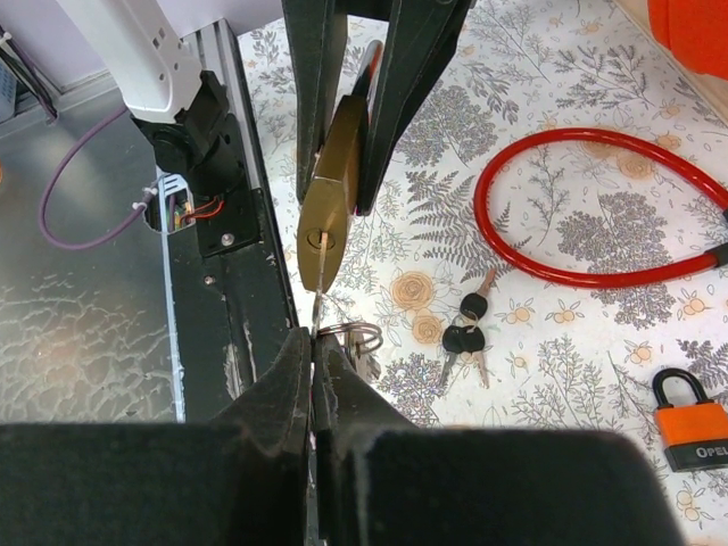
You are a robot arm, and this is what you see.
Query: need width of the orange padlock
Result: 4.7 centimeters
